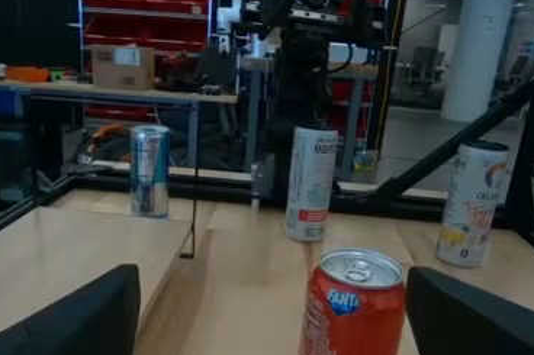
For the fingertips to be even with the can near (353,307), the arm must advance 149 millimeters.
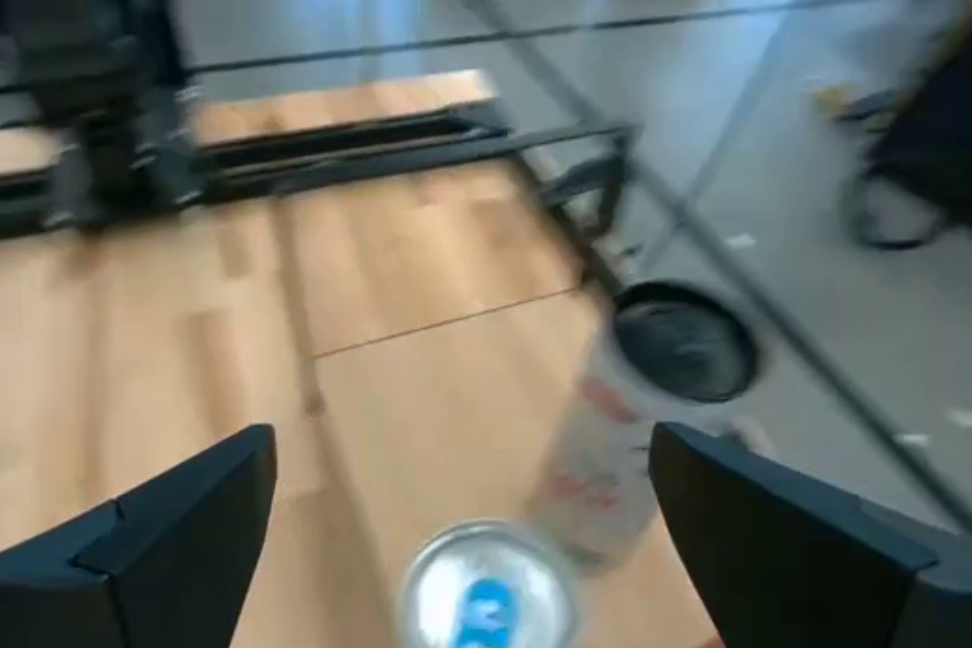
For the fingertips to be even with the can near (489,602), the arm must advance 39 millimeters.
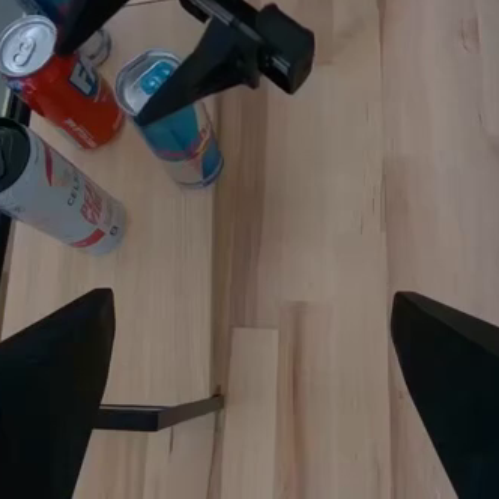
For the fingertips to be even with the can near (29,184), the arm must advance 205 millimeters.
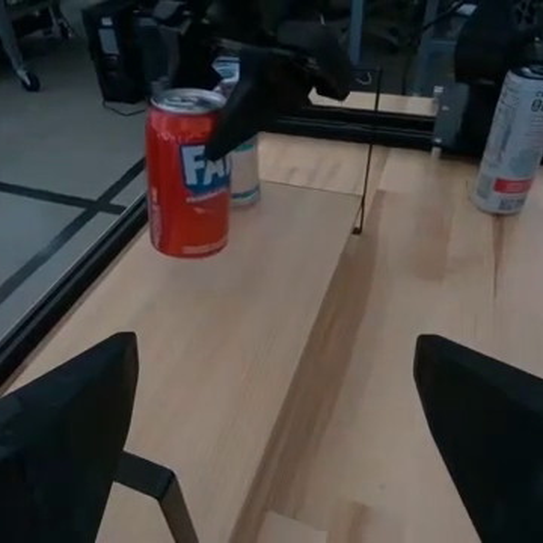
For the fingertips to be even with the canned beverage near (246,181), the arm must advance 408 millimeters.
